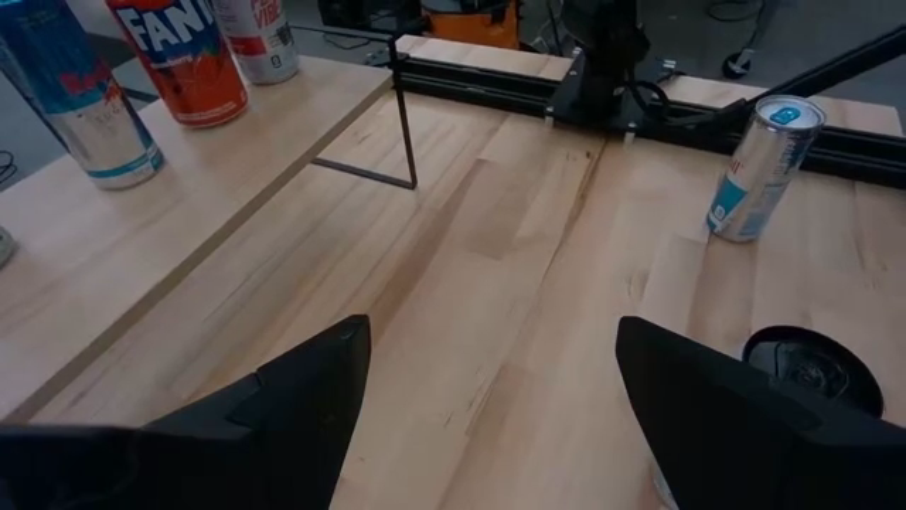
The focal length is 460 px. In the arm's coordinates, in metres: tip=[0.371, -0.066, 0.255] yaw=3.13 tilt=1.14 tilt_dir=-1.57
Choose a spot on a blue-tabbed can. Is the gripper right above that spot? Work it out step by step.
Blue-tabbed can: at (51, 64)
Spot straight below the gripper: below the picture
Error right in the picture ≈ -0.260 m
Error up in the picture ≈ 0.217 m
Picture right, in the arm's axes = (cos(yaw), sin(yaw)) = (cos(3.13), sin(3.13)) = (-1.000, 0.012)
Picture up, in the arm's axes = (-sin(yaw), cos(yaw)) = (-0.012, -1.000)
Move = error right × picture right + error up × picture up = -0.260 × (-1.000, 0.012) + 0.217 × (-0.012, -1.000) = (0.257, -0.220) m
New position = tip + move = (0.371, -0.066) + (0.257, -0.220) = (0.628, -0.286) m
Distance to move = √(0.257² + (-0.220)²) = 0.338 m
Lined up (within 0.02 m)? 0.338 ≥ 0.02, so no
